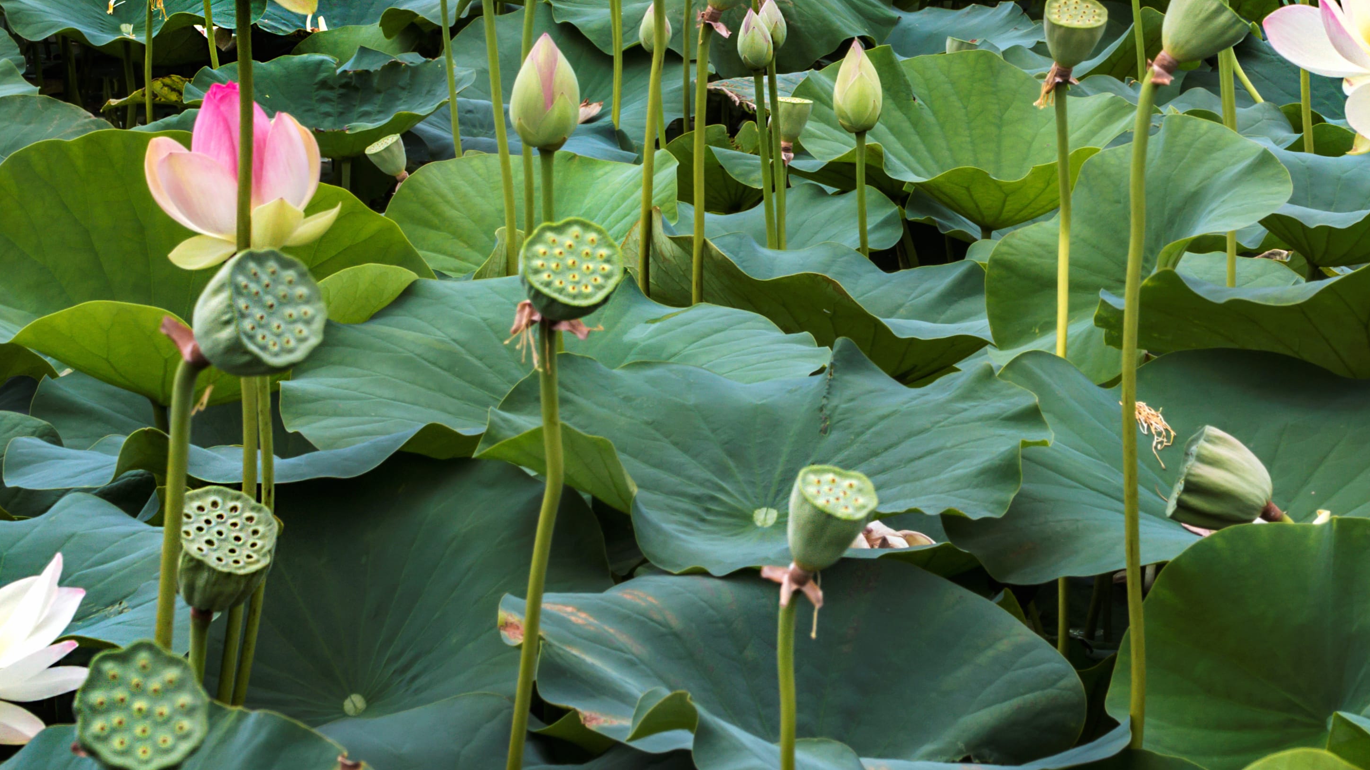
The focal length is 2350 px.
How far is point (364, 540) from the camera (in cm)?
208.4
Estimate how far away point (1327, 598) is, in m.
1.925
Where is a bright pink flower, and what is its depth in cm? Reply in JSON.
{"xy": [218, 181], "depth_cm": 185.5}
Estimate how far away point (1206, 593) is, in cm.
193.3
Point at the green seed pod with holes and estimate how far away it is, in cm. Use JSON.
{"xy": [258, 313], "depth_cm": 146.5}
